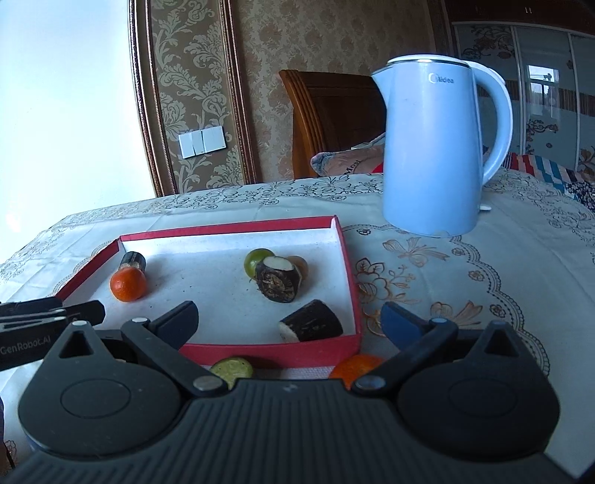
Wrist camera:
Measured from the camera, the red tray at [348, 277] is 9 inches away.
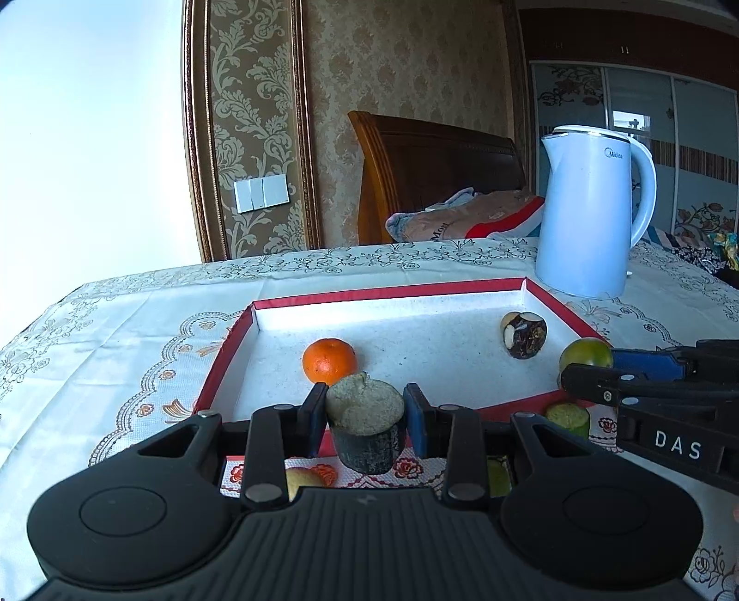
Measured from the camera, the pale blue kettle at [591, 217] is 15 inches away.
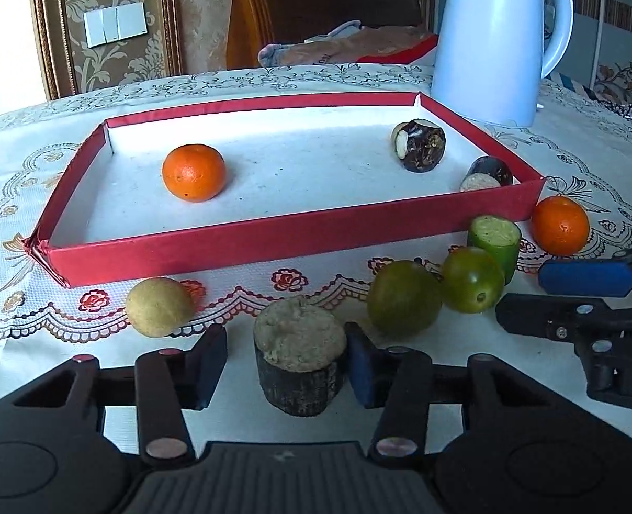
Measured from the camera, the surface at [329, 362] is 5 inches away.
